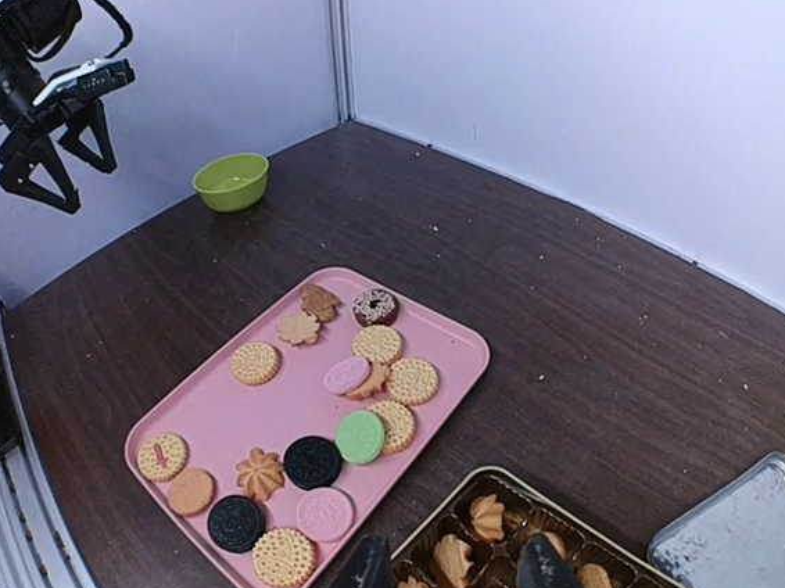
### The gripper must shift which way to line up with the lid, left or right? Answer in JSON.
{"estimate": "right"}

### The pink tray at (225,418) sits on which side of the fingers, left or right? Answer in JSON.
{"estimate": "left"}

### For the fingertips, which is closer: the black cookie at (311,459) or the brown leaf-shaped cookie at (487,513)? Answer in JSON.
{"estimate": "brown leaf-shaped cookie"}

### Find how much the lid is above or below the end effector axis, per the wrist camera. [millimeters] Answer in JSON. Use signs: + is up.
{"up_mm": -227}

### Project the fingertip-to-pink tray vector onto the approach axis: how long is it (millimeters)? Answer in JSON.
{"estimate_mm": 245}

